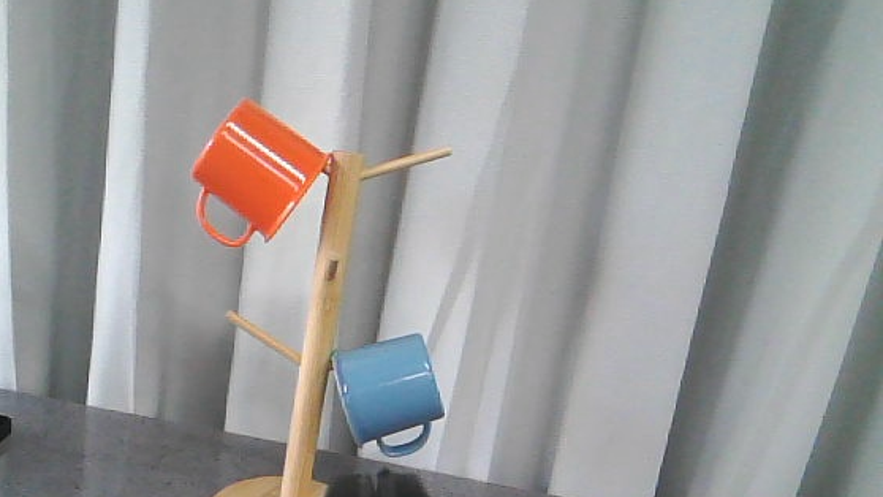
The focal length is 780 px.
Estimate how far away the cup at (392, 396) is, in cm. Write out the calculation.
Physical size ≈ 6.7 cm
Edges: (344, 410), (436, 385)
Apparent size = sqrt((436 - 344)^2 + (410 - 385)^2) = 95 px
Distance = focal length * physical size / apparent size = 780 * 6.7 / 95 = 55.0 cm
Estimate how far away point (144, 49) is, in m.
0.633
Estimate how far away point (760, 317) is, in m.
0.666
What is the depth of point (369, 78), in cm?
64.7
